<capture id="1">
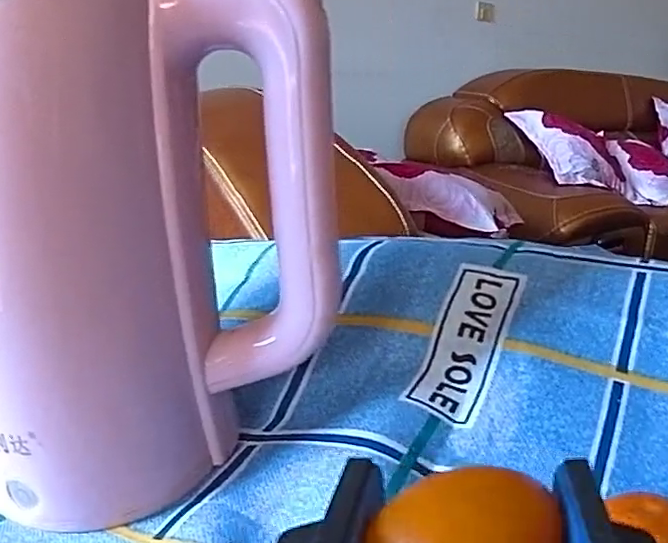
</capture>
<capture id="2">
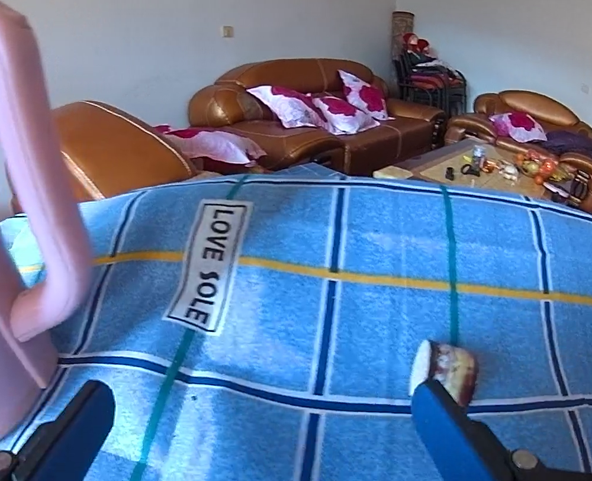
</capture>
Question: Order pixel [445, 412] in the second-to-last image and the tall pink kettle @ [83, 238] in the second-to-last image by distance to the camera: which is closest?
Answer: The tall pink kettle @ [83, 238] in the second-to-last image

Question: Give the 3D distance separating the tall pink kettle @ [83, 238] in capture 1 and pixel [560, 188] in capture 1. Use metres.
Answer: 1.968 meters

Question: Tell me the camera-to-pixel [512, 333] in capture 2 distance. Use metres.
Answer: 0.201 meters

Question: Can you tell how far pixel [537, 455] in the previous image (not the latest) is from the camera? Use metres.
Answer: 0.246 meters

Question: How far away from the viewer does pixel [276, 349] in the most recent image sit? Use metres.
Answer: 0.193 meters

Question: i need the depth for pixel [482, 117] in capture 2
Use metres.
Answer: 2.997 meters

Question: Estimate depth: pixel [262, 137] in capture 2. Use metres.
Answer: 1.854 meters

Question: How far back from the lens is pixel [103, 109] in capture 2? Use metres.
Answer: 0.937 meters

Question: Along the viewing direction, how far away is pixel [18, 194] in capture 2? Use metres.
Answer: 0.120 meters

